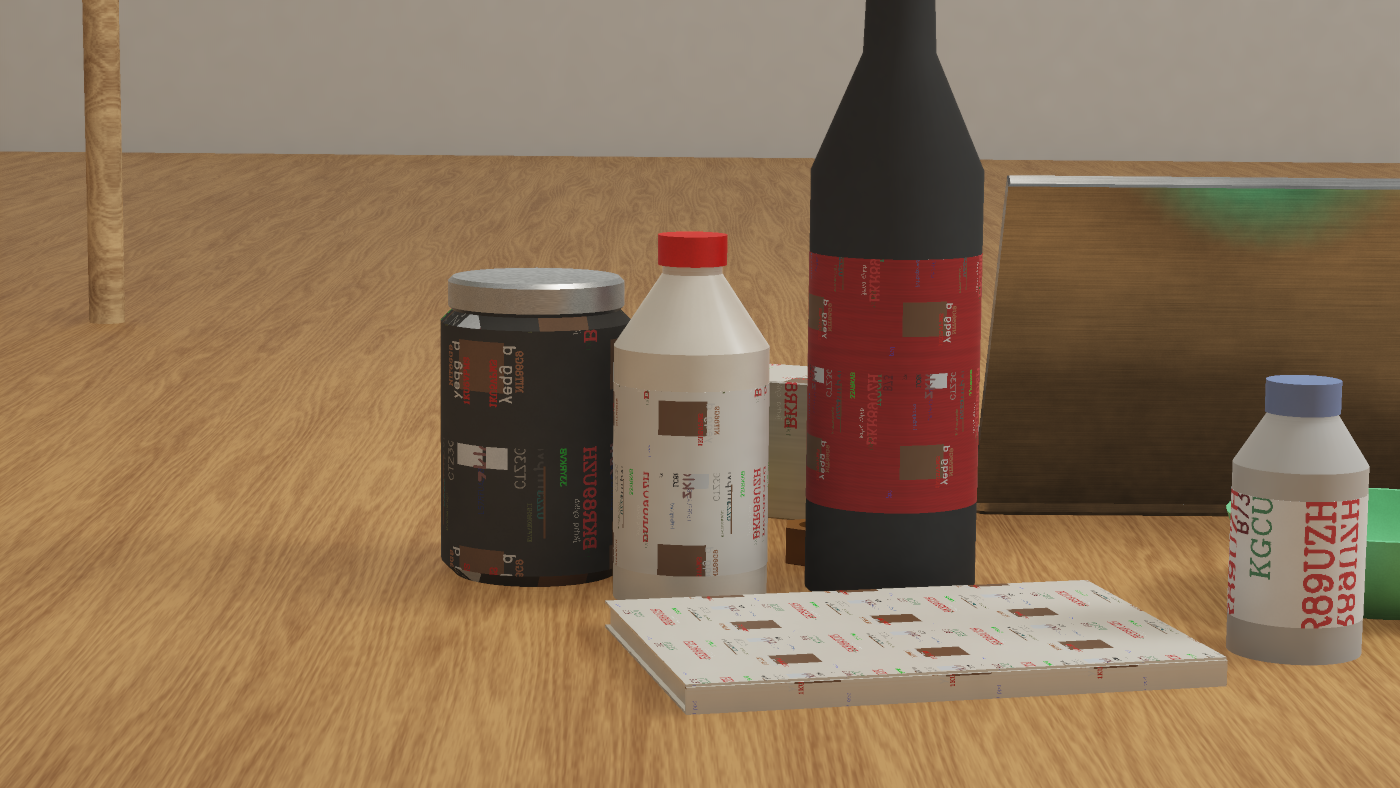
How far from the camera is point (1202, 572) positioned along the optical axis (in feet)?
4.207

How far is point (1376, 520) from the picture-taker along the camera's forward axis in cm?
126.8

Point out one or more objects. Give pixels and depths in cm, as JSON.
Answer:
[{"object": "book", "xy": [905, 646], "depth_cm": 108.2}]

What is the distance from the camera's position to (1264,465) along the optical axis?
1.102 meters

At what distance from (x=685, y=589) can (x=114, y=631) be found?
0.785 ft

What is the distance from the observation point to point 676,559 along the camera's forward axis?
1189mm

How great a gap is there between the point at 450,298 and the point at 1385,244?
43.8 cm

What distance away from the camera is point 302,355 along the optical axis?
6.620ft

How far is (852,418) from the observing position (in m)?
1.203

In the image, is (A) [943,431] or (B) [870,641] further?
(A) [943,431]

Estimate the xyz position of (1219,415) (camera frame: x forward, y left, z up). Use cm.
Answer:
(137.7, -25.7, -1.1)

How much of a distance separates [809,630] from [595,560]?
0.162 m

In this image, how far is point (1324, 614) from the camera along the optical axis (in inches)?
43.40

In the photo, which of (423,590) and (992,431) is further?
(992,431)

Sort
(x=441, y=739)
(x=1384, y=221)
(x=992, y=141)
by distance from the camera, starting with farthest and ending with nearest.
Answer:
(x=992, y=141) → (x=1384, y=221) → (x=441, y=739)

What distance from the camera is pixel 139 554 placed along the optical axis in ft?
4.267

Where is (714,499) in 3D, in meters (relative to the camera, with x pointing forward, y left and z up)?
(1.186, -0.006, -0.045)

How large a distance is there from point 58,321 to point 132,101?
93.37 inches
